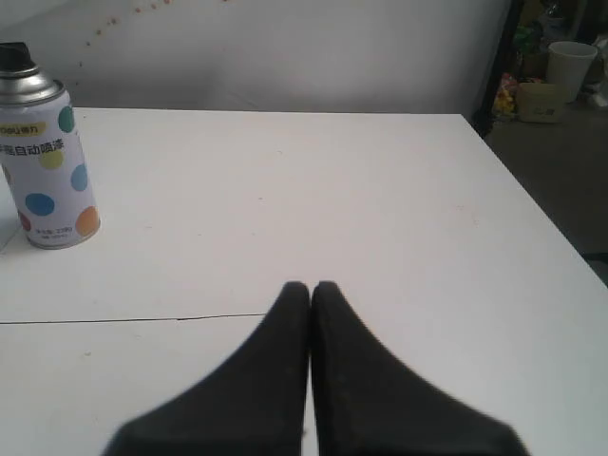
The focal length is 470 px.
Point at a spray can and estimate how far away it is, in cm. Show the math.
Position in the image: (46, 161)
Endpoints: (13, 42), (64, 247)
Size in pixels = sqrt((64 - 13)^2 + (247 - 42)^2) = 211 px
Physical size ≈ 16.6 cm
Depth = focal length * physical size / size in pixels = 470 * 16.6 / 211 = 37.0 cm
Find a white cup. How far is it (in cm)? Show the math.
Position in the image: (571, 64)
Endpoints: (548, 59), (585, 77)
Size in pixels = sqrt((585 - 548)^2 + (77 - 59)^2) = 41 px
Physical size ≈ 22.2 cm
Depth = focal length * physical size / size in pixels = 470 * 22.2 / 41 = 254.5 cm
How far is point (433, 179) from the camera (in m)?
0.539
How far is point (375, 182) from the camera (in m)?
0.526
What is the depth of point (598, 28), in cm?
318.2
